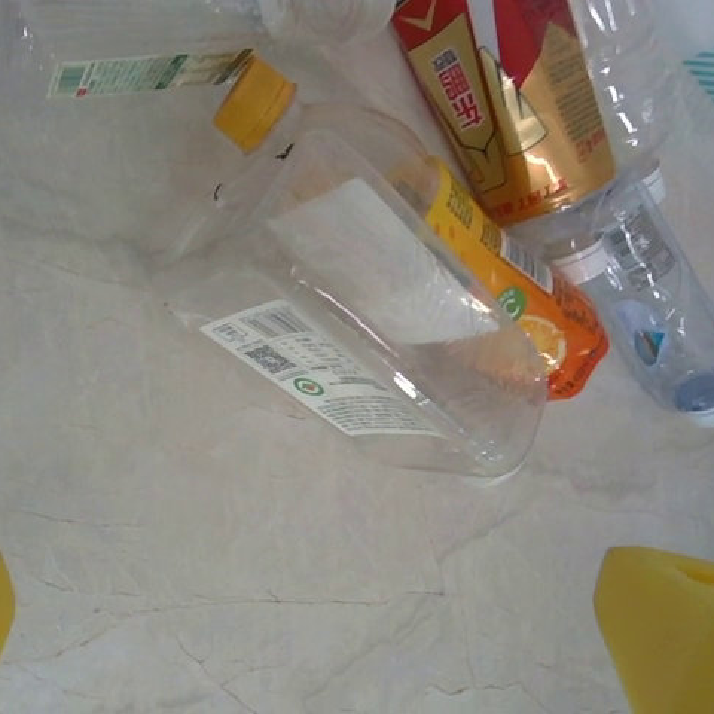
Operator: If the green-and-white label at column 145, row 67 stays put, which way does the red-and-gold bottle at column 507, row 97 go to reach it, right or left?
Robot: left
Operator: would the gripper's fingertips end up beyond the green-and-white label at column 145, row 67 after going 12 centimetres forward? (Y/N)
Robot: N
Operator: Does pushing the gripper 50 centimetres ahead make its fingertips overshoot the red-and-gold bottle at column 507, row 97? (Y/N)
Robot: Y
